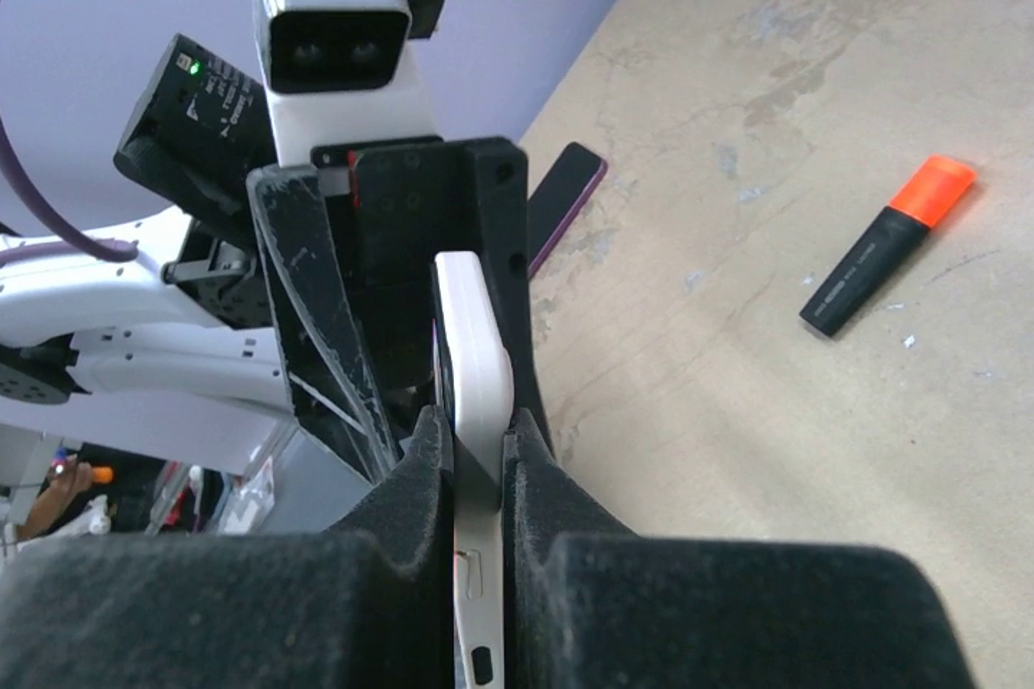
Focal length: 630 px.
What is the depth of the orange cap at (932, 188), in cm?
31.5
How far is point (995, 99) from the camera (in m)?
0.32
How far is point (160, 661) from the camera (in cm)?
3.0
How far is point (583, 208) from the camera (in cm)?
57.0
